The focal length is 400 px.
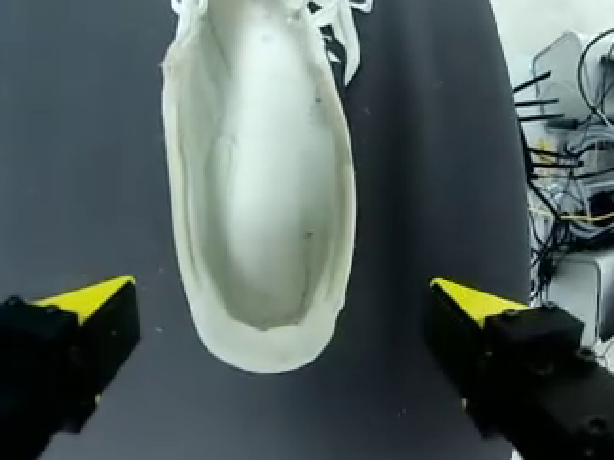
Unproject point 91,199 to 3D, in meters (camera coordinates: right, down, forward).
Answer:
(-0.140, -0.015, 0.234)

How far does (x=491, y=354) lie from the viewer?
0.077 m

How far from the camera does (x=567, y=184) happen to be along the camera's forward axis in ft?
2.871

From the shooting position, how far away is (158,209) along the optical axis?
237 millimetres

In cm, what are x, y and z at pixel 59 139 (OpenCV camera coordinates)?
(-17.0, -5.5, 23.1)

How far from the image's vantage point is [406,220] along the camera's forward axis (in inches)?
9.76

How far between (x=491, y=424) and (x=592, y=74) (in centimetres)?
94.2

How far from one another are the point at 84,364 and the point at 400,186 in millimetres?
211

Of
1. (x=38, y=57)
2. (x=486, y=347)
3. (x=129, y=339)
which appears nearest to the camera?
(x=486, y=347)

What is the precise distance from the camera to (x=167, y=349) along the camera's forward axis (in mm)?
239

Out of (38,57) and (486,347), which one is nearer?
(486,347)

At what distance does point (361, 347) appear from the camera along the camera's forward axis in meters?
0.247

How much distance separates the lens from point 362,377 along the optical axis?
0.248 meters

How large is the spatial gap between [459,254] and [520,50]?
112.3 centimetres

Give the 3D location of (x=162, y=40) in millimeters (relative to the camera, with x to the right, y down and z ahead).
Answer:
(-99, -126, 235)

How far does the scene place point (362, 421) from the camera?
24.9cm

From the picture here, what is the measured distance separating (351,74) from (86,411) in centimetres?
23.3

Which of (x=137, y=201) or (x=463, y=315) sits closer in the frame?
(x=463, y=315)

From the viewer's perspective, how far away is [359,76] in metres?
0.245

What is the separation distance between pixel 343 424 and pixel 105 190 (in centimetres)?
22.1

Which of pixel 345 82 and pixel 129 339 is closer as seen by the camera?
pixel 129 339

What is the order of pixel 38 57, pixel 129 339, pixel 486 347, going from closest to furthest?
pixel 486 347
pixel 129 339
pixel 38 57

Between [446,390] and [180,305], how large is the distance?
18.7cm
